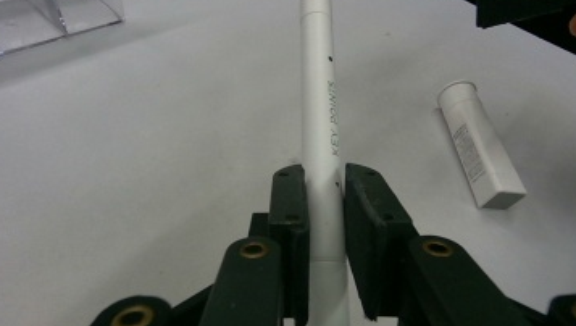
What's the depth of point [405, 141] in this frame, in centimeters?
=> 22.7cm.
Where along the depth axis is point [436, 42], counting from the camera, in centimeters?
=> 31.9cm.
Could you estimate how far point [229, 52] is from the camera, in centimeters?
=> 25.5cm.
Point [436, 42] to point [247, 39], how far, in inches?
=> 6.9in.
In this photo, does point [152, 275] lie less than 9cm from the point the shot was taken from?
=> No.
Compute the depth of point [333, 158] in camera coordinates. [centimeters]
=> 9.4cm.
